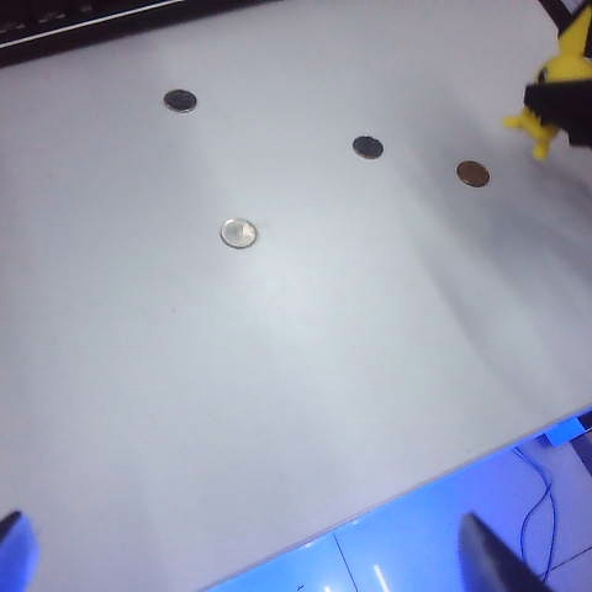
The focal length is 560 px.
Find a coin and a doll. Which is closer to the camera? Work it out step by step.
Coin: pixel (471, 173), depth ≈ 33.8 cm
Doll: pixel (566, 68), depth ≈ 27.5 cm
Comparison: 27.5 < 33.8
Answer: doll
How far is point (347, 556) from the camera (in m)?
0.92
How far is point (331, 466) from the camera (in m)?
0.23
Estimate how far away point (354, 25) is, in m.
0.40
